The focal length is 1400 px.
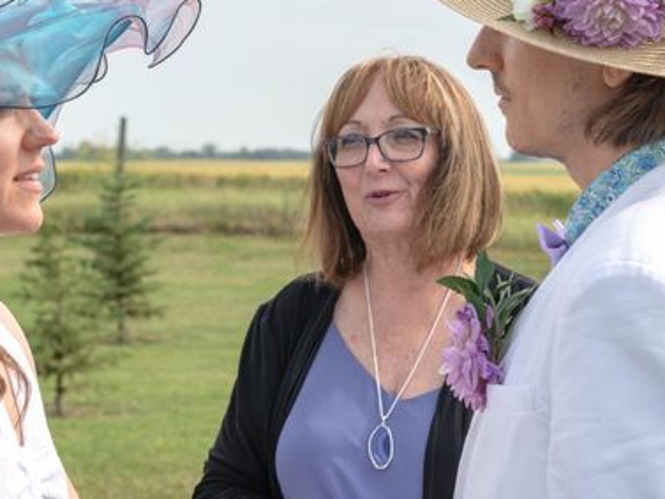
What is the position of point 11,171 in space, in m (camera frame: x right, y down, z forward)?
(-0.56, -0.14, 2.42)

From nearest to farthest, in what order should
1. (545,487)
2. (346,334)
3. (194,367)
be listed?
(545,487) < (346,334) < (194,367)

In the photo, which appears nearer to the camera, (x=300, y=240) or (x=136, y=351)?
(x=300, y=240)

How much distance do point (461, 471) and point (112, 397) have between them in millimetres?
11530

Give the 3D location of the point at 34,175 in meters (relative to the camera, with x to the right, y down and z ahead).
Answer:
(-0.54, -0.13, 2.51)

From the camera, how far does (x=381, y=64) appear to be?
3911mm

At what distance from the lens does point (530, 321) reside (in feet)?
6.73

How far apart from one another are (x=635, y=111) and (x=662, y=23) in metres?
0.14

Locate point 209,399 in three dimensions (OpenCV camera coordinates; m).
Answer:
(-1.20, 1.45, 13.55)

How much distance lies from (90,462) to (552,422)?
8868mm

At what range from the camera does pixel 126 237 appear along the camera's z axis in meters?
16.9

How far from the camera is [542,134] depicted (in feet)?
7.06

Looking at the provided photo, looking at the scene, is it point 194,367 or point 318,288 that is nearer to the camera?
point 318,288

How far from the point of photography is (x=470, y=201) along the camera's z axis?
3.84 m

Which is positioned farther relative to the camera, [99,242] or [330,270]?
[99,242]

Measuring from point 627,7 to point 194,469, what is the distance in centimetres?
855

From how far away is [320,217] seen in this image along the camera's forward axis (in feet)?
13.1

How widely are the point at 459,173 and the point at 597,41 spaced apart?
67.6 inches

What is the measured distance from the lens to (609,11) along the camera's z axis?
2.11 metres

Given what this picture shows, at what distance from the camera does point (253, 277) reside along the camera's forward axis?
996 inches

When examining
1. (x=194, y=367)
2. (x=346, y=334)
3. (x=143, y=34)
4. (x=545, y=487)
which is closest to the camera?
(x=545, y=487)

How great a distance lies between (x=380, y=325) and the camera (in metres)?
3.77

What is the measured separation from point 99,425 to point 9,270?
13.9 meters
